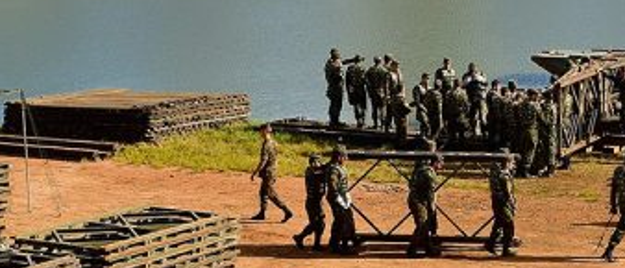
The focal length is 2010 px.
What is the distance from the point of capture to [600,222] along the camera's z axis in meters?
29.7

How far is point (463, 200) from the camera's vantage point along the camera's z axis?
104 feet

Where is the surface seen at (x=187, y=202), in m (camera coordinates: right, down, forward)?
(-1.98, 1.09, 32.19)

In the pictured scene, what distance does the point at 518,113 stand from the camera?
33.0 m

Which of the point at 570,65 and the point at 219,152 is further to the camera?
the point at 570,65

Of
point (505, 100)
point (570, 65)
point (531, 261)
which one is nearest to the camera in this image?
point (531, 261)

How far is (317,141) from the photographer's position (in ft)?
123

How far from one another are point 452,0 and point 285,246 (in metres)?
33.3

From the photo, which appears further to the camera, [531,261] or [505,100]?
[505,100]

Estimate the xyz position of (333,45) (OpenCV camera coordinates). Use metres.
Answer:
(0.55, -2.30, 52.19)

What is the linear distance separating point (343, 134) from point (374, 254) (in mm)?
9608

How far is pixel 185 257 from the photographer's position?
76.2ft

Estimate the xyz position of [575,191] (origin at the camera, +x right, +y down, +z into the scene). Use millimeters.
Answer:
(4225, 924, 32112)

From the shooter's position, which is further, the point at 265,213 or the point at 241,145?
the point at 241,145

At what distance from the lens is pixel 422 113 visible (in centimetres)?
3639

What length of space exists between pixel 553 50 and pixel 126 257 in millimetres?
26028

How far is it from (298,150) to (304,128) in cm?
185

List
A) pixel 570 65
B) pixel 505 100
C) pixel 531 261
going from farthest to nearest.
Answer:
pixel 570 65, pixel 505 100, pixel 531 261

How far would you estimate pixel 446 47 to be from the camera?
167 feet

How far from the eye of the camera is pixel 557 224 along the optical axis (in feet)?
97.5

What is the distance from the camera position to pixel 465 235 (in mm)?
28433

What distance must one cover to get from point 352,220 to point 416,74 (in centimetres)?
1867

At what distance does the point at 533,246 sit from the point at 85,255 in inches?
322
